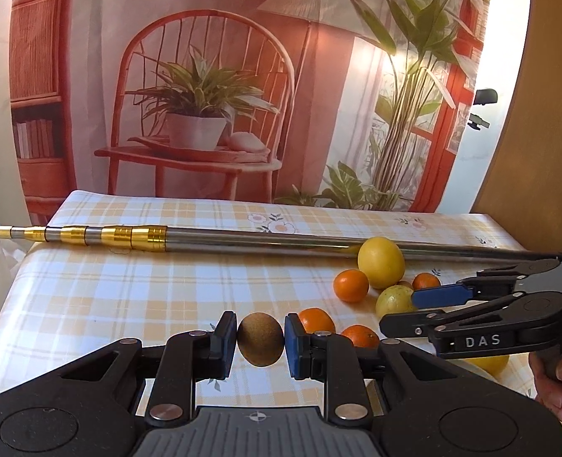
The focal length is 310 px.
**Please tell me the depth of point 227,261 as seen from the camera. Answer in a sentence.**
The camera sees point 227,261 at a depth of 35.8 cm.

**how about point 289,338, is it farther than 20 cm from the camera**
nope

**Is point 124,15 more in the foreground than point 256,233?**
nope

**Work out how far point 32,115 is from point 145,66. Answer in a sentence.**
In the real scene, point 32,115 and point 145,66 are separated by 33.1 cm, point to point.

**Work out how far point 477,345 is from the camera's viewpoint. Answer in a sentence.**
In this image, the depth of point 477,345 is roughly 14.3 cm.

**How far back from the lens is point 32,115? Answer in a sentence.**
The distance between the camera and point 32,115 comes out to 57.2 cm.

**Distance of point 145,66 from the lens? Answer in a sentence.**
Seen from the camera, point 145,66 lies at a depth of 58.9 cm.

